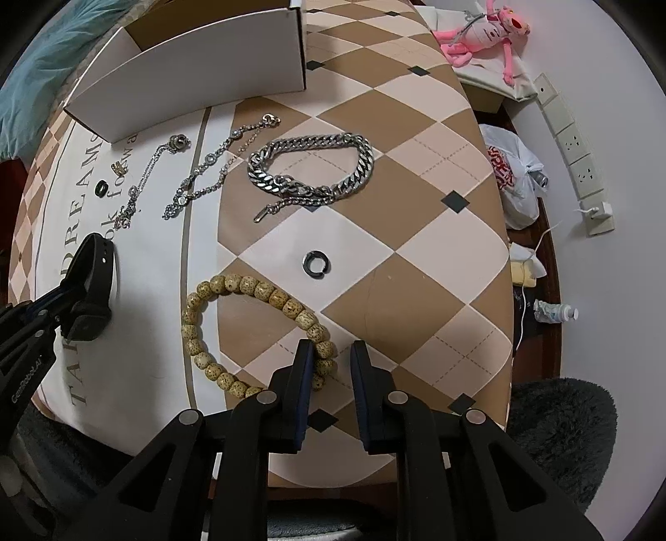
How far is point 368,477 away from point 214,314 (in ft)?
0.440

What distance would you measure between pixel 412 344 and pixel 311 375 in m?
0.058

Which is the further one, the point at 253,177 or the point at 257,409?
the point at 253,177

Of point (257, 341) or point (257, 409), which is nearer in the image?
point (257, 409)

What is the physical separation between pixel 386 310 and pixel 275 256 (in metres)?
0.065

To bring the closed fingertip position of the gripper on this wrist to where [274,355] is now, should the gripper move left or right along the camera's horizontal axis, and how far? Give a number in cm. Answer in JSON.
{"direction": "left", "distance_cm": 3.1}

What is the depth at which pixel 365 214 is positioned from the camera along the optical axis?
0.135 meters

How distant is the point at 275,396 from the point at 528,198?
65.8 centimetres

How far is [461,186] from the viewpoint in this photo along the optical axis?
137mm

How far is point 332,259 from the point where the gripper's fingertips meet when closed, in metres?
0.049

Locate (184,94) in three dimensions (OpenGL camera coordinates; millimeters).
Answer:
(-106, 136, -124)

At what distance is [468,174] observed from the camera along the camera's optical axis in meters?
0.138

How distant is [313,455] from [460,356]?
0.335ft

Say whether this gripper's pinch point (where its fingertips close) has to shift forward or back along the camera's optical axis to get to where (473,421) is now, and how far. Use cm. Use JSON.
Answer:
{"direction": "back", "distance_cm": 6.7}

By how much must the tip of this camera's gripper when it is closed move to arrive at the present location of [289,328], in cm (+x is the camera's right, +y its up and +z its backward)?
(-2.3, 1.3, -0.1)

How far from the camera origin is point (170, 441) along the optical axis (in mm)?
51

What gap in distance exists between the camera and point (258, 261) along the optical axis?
0.437ft

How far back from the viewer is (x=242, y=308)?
5.16 inches

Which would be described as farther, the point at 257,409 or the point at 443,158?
the point at 443,158

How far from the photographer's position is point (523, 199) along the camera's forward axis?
0.453m

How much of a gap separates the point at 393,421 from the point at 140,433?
179 mm

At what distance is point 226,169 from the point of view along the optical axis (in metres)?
0.137

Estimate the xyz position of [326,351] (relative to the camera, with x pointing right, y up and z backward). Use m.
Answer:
(-0.003, -0.034, -0.125)

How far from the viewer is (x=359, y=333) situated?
13.0 centimetres

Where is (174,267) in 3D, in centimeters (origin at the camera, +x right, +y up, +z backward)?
(-9.4, 0.9, -13.3)
